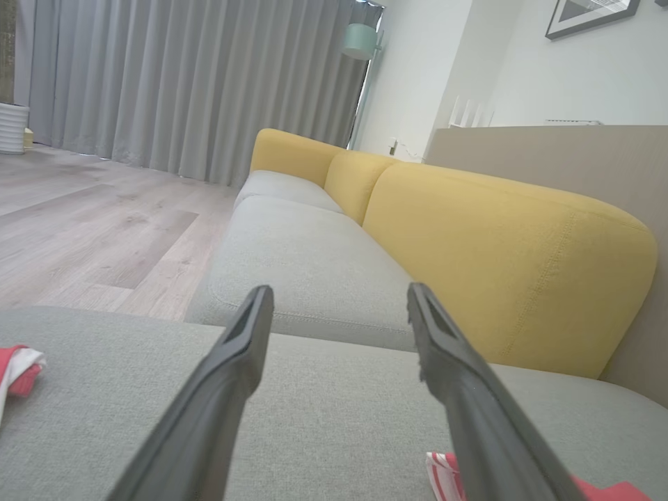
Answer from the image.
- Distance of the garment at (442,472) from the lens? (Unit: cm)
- 28.1 cm from the camera.
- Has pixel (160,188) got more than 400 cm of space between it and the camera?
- no
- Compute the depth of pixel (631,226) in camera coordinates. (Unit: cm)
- Estimated at 65.9 cm.
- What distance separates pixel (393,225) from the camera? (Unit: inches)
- Somewhere near 52.9 in.
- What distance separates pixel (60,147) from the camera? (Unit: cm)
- Depth: 327.3 cm.
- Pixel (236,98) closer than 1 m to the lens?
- no
